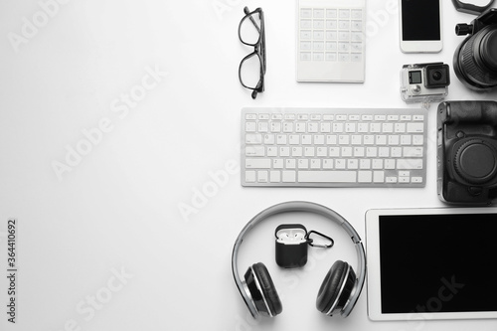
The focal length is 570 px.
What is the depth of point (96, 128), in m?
0.89
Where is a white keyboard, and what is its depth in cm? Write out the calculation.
Position in the image: (333, 147)
Edges: (242, 147), (424, 147)
Apparent size = 424 - 242 = 182 px
True size ≈ 28.3 cm
Distance = focal length × true size / apparent size = 570 × 28.3 / 182 = 88.6 cm
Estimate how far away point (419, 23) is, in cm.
89.3
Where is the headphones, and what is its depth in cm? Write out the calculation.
Position in the image: (332, 284)
Edges: (232, 268), (365, 270)
Apparent size = √((365 - 232)² + (270 - 268)²) = 133 px
True size ≈ 19.1 cm
Distance = focal length × true size / apparent size = 570 × 19.1 / 133 = 81.9 cm
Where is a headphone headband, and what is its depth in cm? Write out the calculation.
Position in the image: (310, 210)
Edges: (235, 242), (364, 250)
Apparent size = √((364 - 235)² + (250 - 242)²) = 129 px
True size ≈ 19.4 cm
Distance = focal length × true size / apparent size = 570 × 19.4 / 129 = 85.7 cm
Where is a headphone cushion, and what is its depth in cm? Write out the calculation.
Position in the image: (336, 287)
Edges: (323, 312), (348, 263)
Apparent size = √((348 - 323)² + (312 - 263)²) = 55 px
True size ≈ 7.8 cm
Distance = focal length × true size / apparent size = 570 × 7.8 / 55 = 80.8 cm
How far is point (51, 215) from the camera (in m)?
0.89
